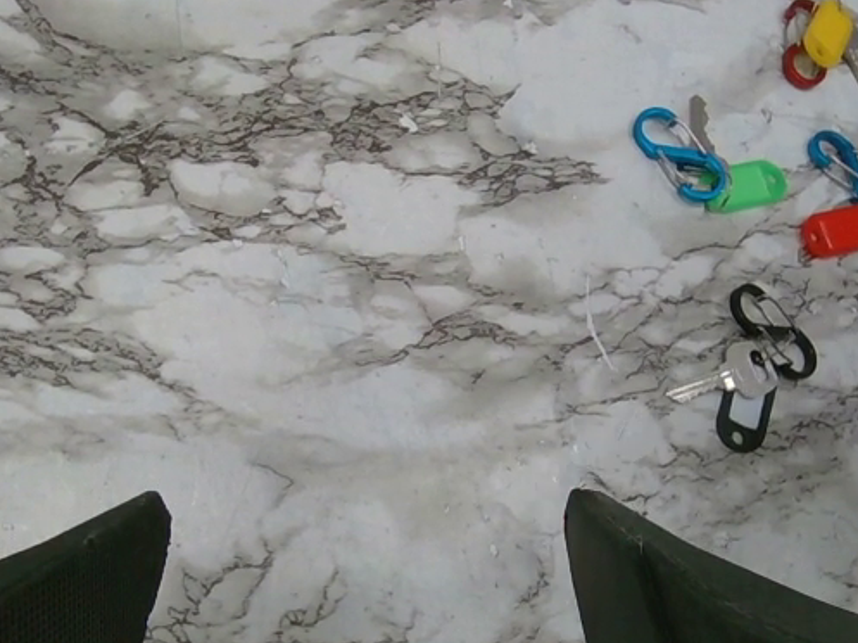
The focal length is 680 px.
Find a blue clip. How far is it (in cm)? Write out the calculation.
Location: (682, 158)
Edges: (638, 115), (719, 196)
Apparent size = sqrt((719 - 638)^2 + (196 - 115)^2) = 115 px
Physical size: about 5.2 cm
Distance = focal length * physical size / apparent size = 680 * 5.2 / 115 = 30.7 cm
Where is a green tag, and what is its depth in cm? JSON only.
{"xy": [757, 184], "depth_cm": 31.7}
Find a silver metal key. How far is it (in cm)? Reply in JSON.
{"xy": [851, 57], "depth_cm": 34.8}
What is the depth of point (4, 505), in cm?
22.1
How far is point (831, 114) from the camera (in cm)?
33.9
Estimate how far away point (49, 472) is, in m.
0.23
